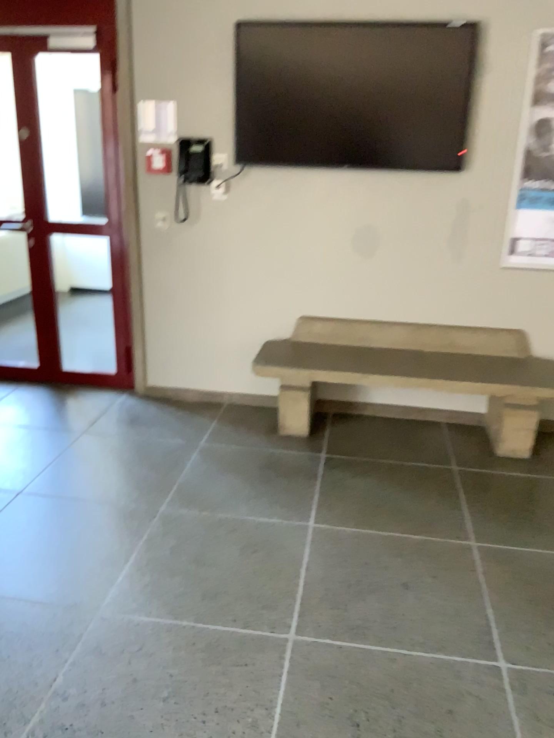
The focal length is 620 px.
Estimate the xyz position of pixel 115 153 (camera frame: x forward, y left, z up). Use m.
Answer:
(3.73, 0.97, 1.26)

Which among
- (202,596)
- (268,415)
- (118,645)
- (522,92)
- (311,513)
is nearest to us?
(118,645)

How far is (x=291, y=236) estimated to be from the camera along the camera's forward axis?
3.68 meters

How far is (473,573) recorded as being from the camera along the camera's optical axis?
2416 mm

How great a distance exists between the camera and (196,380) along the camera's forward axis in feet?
13.3

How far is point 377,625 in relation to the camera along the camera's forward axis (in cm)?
214

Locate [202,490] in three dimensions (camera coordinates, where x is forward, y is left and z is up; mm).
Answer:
(2982, 356, -623)

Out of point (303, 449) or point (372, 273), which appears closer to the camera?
point (303, 449)

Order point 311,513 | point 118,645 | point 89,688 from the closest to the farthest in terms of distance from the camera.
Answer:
point 89,688, point 118,645, point 311,513

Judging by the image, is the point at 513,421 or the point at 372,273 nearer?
the point at 513,421

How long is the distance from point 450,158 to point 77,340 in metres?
3.07

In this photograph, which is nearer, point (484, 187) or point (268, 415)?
point (484, 187)

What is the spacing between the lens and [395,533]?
266 centimetres

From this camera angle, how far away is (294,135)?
3.44 metres

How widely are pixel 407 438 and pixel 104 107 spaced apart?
2.64 meters

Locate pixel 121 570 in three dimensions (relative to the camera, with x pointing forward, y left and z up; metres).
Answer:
(2.39, 0.60, -0.81)

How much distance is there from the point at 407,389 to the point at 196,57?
2.18m

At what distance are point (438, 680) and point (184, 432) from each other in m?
2.04

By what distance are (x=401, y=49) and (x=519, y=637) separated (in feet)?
9.10

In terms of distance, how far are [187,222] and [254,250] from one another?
438 millimetres

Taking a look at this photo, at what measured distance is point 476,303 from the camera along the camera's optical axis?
3605 mm

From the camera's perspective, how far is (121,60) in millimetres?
3527

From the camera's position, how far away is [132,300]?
3967 mm
